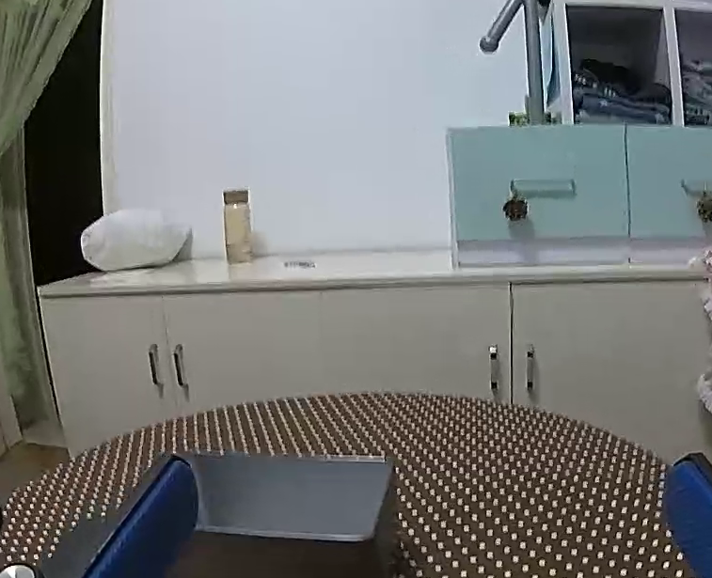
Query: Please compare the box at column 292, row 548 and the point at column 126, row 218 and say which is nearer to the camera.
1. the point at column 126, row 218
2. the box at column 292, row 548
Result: 2
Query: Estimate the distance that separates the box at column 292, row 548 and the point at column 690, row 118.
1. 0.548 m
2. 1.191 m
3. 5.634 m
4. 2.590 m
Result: 2
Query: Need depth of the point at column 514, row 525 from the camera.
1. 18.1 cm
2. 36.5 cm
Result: 2
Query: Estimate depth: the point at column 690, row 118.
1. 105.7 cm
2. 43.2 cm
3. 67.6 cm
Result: 1
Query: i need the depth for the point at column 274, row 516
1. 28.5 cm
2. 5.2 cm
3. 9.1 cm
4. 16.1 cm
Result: 1
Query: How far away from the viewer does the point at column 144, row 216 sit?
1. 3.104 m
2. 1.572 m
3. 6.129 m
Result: 2
